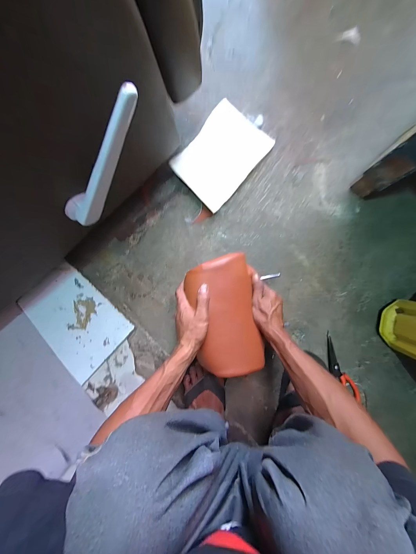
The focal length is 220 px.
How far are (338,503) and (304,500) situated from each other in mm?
26

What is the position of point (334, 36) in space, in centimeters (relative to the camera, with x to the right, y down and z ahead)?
(28.8, -54.9, 51.1)

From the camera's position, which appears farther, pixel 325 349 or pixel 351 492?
pixel 325 349

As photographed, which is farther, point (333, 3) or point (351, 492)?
point (333, 3)

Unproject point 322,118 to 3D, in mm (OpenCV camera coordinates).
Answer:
(264, -363, 513)

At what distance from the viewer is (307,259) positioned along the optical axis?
542mm

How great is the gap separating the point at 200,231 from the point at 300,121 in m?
0.341

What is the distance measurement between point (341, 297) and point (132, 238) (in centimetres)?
54.7

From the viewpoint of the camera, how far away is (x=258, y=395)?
1.894ft

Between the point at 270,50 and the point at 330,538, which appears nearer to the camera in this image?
the point at 330,538

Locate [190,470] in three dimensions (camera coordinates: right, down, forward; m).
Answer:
(-0.017, 0.191, 0.221)

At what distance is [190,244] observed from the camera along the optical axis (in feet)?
1.877

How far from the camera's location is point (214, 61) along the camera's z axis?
21.34 inches

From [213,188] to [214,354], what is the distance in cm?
38.1

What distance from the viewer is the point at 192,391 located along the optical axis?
1.803 feet

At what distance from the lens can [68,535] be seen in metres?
0.183

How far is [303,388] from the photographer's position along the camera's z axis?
1.256 feet

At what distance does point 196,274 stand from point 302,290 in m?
0.277

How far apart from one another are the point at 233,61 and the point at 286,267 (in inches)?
20.19

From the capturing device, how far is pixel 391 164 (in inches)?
15.37

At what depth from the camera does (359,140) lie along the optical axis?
1.695 ft
